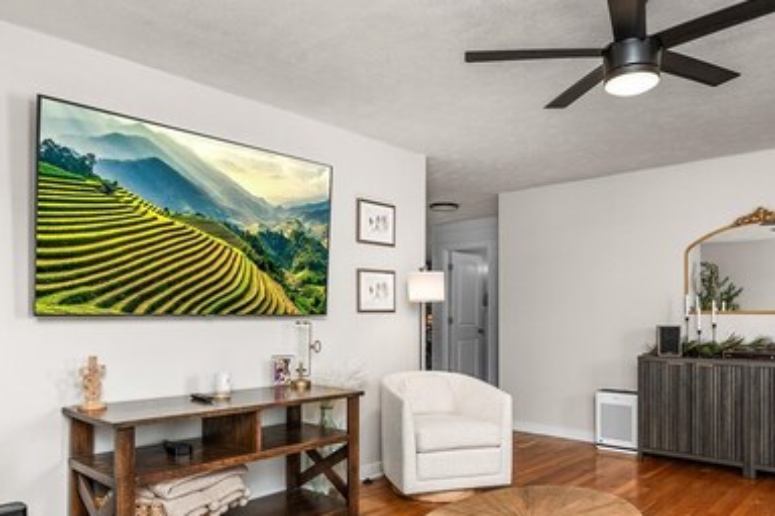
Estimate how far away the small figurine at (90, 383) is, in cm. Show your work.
Opposite edges: (92, 354), (92, 411)
Real size ≈ 26.9 cm
Apparent size = 411 − 354 = 57 px
Focal length ≈ 600 px
Distance from the camera = focal length × real size ÷ apparent size = 600 × 26.9 ÷ 57 = 283.2 cm
